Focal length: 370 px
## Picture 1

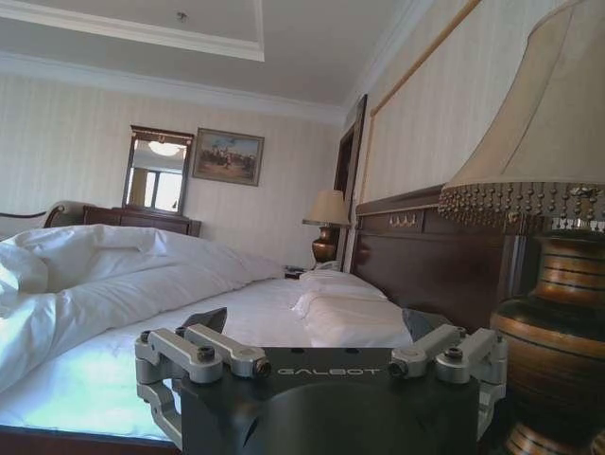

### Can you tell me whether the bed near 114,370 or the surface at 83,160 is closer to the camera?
The bed near 114,370

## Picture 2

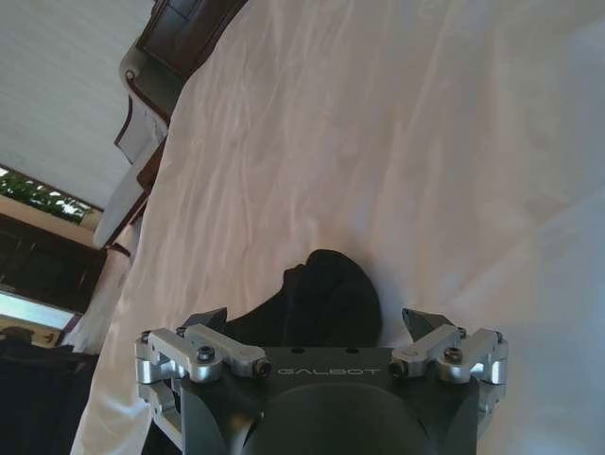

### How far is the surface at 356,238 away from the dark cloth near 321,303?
About 0.07 metres

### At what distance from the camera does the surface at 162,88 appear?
About 2.95 metres

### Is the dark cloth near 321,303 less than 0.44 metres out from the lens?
Yes

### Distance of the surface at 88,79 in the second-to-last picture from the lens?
About 4.38 metres

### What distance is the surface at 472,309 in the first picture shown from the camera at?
About 1.17 metres

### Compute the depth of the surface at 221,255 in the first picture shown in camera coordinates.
About 1.77 metres

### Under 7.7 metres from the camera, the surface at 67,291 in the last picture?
Yes

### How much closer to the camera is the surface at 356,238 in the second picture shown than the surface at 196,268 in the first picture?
1.25 metres

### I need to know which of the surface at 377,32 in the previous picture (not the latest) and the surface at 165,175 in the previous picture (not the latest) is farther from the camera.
The surface at 165,175 in the previous picture (not the latest)

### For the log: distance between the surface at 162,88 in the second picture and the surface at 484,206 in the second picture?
About 3.17 metres

